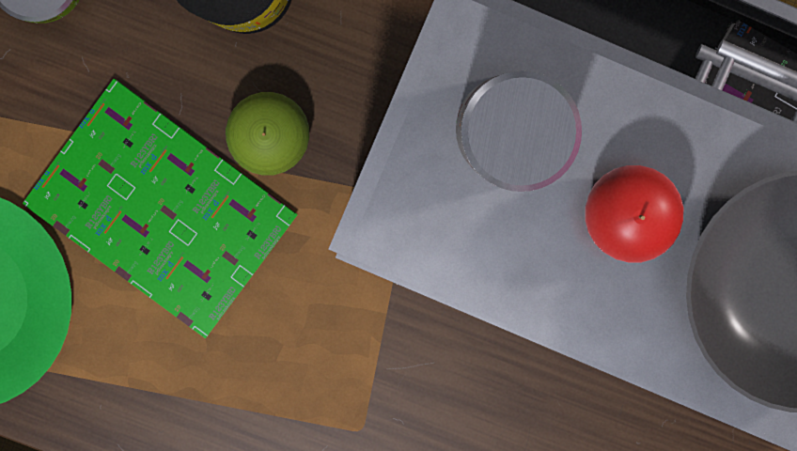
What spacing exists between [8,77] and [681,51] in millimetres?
623

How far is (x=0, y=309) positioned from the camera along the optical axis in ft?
5.019

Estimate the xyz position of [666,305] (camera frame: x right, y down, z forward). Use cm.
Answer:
(18.3, 5.5, 111.2)

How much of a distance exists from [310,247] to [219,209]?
0.303ft

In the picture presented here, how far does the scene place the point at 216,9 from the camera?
1269 mm

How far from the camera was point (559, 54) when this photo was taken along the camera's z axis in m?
1.100

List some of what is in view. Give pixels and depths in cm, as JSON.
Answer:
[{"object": "can", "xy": [519, 131], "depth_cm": 99.4}]

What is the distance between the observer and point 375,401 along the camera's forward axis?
60.63 inches

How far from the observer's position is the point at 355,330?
1.535m

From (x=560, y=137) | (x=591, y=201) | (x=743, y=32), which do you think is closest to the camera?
(x=560, y=137)

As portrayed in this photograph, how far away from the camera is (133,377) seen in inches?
60.57

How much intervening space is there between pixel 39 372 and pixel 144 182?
20.3 cm

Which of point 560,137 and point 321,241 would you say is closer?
point 560,137

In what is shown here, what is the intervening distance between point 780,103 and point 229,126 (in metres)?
0.486

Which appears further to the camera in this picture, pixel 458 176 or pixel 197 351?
pixel 197 351

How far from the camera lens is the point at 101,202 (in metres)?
1.517

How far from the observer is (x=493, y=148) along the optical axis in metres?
0.995

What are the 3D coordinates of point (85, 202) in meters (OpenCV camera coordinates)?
(-0.292, -0.021, 1.517)
